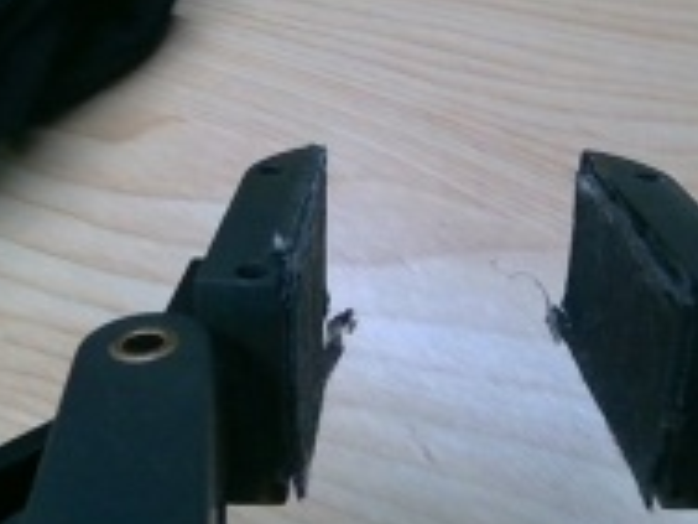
Operator: The surface at 102,139 — depth?
[A] 21 cm
[B] 13 cm
Robot: [A]
Operator: So which is further, the surface at 384,317 or the surface at 540,98?
[A] the surface at 540,98
[B] the surface at 384,317
Robot: [A]
Operator: How far does the camera sit from the surface at 573,61?
[A] 174 cm
[B] 84 cm
[C] 20 cm
[D] 41 cm
Robot: [C]
Operator: Does the gap between the lens and the surface at 439,50 exceed 30 cm?
[A] No
[B] Yes
Robot: [A]
Operator: Along the viewing direction, how far away is the surface at 373,299?
[A] 17 cm
[B] 12 cm
Robot: [A]
Operator: Can you estimate how far the surface at 373,299 is from the surface at 102,139?
[A] 17 cm
[B] 9 cm
Robot: [B]
